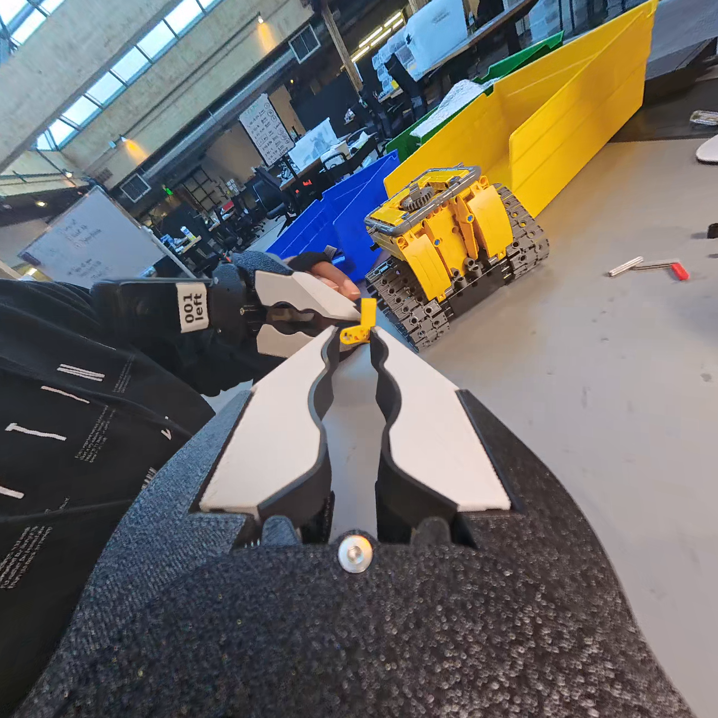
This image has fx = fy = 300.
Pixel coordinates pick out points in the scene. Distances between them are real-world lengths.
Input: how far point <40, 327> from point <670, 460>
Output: 0.471 m
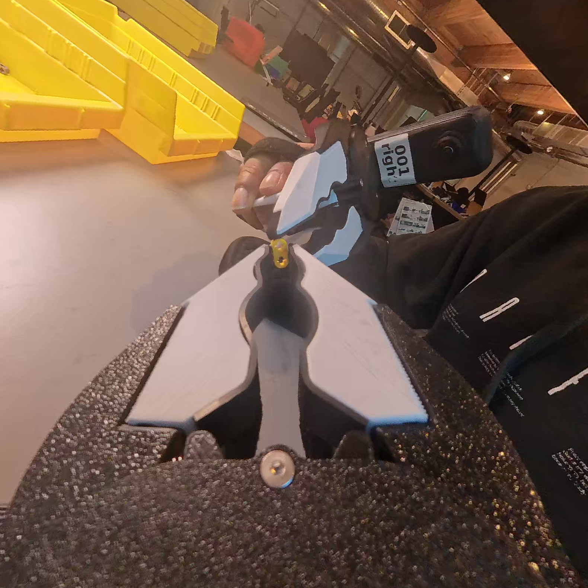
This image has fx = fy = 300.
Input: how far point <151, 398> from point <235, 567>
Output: 0.038 m
